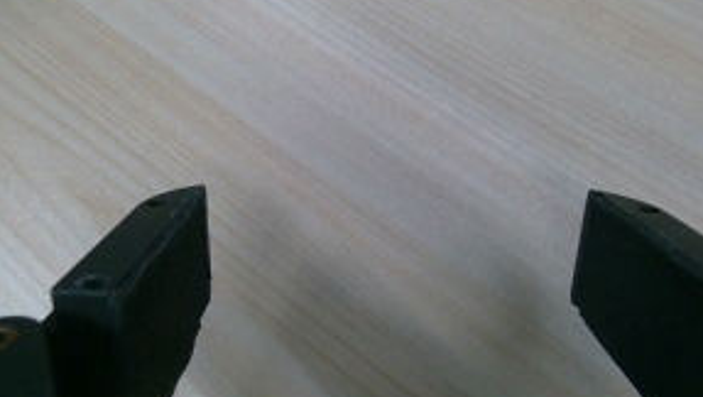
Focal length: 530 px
<question>For this image, determine the depth of pixel (60, 170). Answer in inches.</question>
<answer>5.2</answer>
<question>Range to pixel (20, 118), in inches?</question>
<answer>5.4</answer>
<question>What is the direct line distance between pixel (483, 236) and pixel (417, 302), in inches?</question>
<answer>0.8</answer>
<question>Not the pixel distance, the real one: how far is pixel (287, 209) from pixel (28, 123), in inches?</question>
<answer>2.9</answer>
<question>Depth of pixel (133, 74) from the viewer, in inches?</question>
<answer>5.4</answer>
